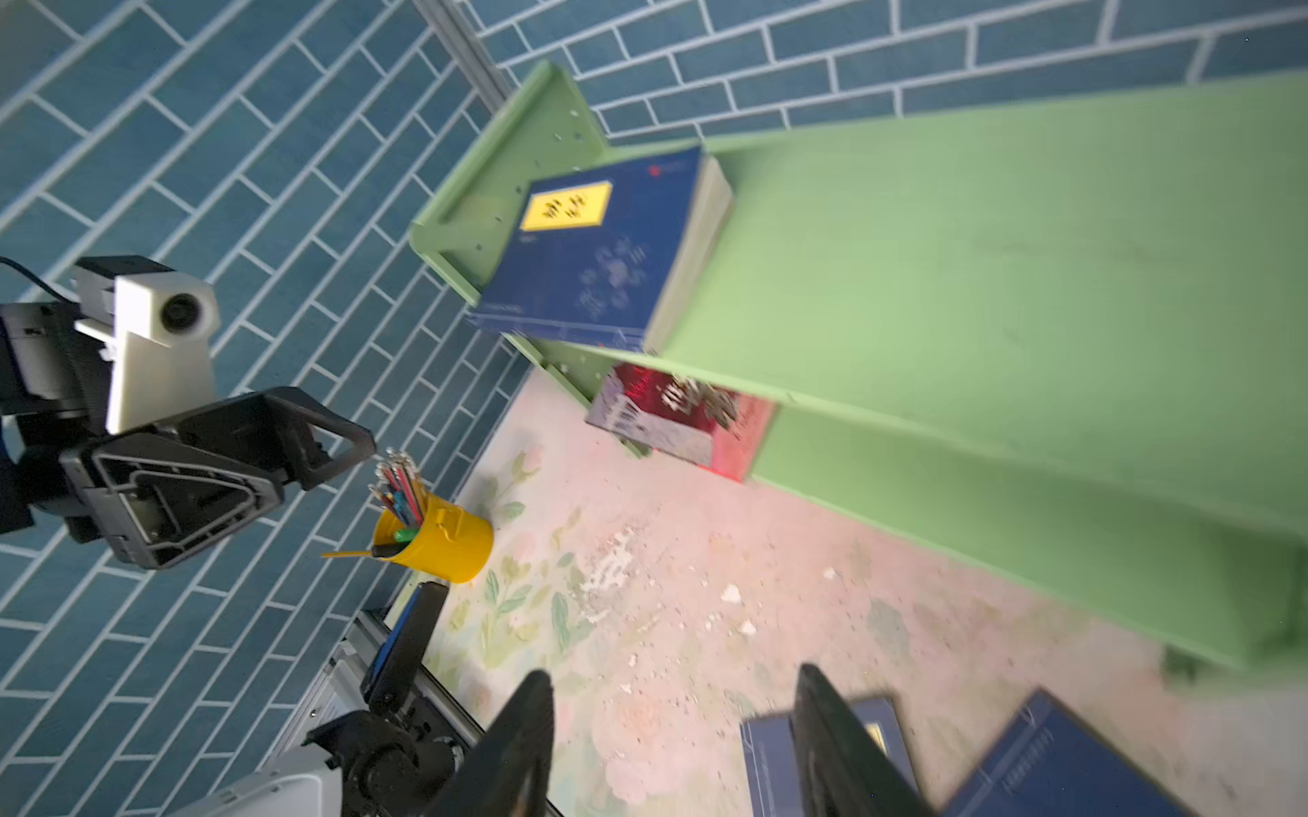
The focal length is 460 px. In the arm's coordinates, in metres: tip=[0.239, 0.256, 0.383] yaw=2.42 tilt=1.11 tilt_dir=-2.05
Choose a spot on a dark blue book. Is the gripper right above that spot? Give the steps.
Dark blue book: pixel (1051, 773)
Spot straight below the gripper: (863, 734)
Gap right in the picture ≈ 0.119 m
Gap up in the picture ≈ -0.025 m
Picture right, in the arm's axes = (cos(yaw), sin(yaw)) = (cos(2.42), sin(2.42)) = (-0.751, 0.661)
Picture up, in the arm's axes = (-sin(yaw), cos(yaw)) = (-0.661, -0.751)
Move = gap right × picture right + gap up × picture up = 0.119 × (-0.751, 0.661) + (-0.025) × (-0.661, -0.751) = (-0.073, 0.097) m
Target = tip + move = (0.239, 0.256) + (-0.073, 0.097) = (0.166, 0.353) m
Length of the move = √((-0.073)² + 0.097²) = 0.121 m
Lined up (within 0.02 m)? 0.121 ≥ 0.02, so no
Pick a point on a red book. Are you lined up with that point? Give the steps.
Red book: pixel (706, 423)
Spot straight below the gripper: (863, 734)
Gap right in the picture ≈ -0.068 m
Gap up in the picture ≈ 0.224 m
Picture right, in the arm's axes = (cos(yaw), sin(yaw)) = (cos(2.42), sin(2.42)) = (-0.751, 0.661)
Picture up, in the arm's axes = (-sin(yaw), cos(yaw)) = (-0.661, -0.751)
Move = gap right × picture right + gap up × picture up = -0.068 × (-0.751, 0.661) + 0.224 × (-0.661, -0.751) = (-0.097, -0.213) m
Target = tip + move = (0.239, 0.256) + (-0.097, -0.213) = (0.142, 0.043) m
Length of the move = √((-0.097)² + (-0.213)²) = 0.234 m
Lined up (within 0.02 m)? 0.234 ≥ 0.02, so no
